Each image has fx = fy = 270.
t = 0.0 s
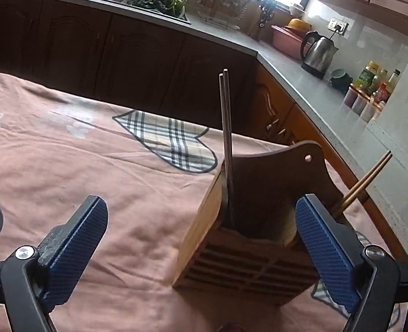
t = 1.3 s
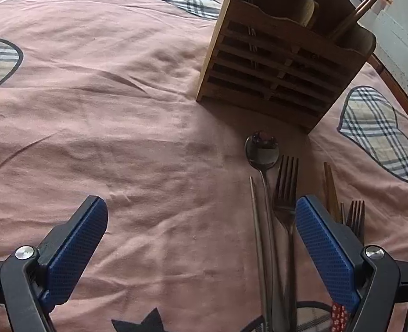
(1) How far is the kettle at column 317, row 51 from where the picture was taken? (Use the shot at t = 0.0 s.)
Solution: About 128.6 centimeters
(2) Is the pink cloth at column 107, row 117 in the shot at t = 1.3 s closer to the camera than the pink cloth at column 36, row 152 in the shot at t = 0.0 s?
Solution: Yep
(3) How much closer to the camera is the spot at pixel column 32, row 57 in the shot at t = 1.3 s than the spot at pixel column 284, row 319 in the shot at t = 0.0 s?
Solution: 5.2 centimeters
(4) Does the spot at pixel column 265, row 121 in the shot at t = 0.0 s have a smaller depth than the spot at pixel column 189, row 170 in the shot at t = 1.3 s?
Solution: Nope
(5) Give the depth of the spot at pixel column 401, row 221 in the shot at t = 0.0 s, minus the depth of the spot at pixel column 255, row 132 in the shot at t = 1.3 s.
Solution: 20.4 centimeters
